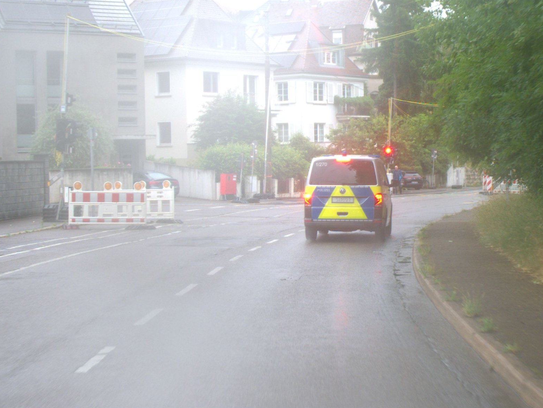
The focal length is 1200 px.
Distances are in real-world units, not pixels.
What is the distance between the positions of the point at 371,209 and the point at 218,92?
154 feet

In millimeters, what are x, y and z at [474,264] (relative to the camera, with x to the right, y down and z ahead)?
(3177, 934, 18715)

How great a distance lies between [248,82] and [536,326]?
64.4m

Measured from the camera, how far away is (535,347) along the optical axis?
9904mm

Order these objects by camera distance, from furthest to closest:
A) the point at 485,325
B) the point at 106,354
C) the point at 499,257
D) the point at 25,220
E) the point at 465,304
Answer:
the point at 25,220, the point at 499,257, the point at 465,304, the point at 485,325, the point at 106,354

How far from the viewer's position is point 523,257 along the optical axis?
19889 millimetres

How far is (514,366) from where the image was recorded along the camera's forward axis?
906 cm

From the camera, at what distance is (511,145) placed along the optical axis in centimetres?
1674

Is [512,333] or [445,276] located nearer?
[512,333]

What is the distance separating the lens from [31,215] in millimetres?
36053

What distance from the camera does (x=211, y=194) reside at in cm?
5774

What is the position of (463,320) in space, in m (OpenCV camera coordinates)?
(1.97, 1.19, 12.29)

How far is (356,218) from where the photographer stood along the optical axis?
26.4 meters

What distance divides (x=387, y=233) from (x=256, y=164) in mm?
32205

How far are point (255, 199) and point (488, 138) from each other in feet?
124

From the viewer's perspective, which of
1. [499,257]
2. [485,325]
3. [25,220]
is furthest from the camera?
[25,220]

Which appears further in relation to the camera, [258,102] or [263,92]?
[263,92]

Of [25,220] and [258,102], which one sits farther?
[258,102]

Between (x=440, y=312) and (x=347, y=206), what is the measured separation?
40.9ft

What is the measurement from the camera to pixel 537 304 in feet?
43.1

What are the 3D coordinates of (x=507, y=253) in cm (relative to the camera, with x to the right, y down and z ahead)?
(421, 88, 2136)

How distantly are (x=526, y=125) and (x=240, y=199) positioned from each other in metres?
38.8

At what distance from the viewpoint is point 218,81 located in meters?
73.3
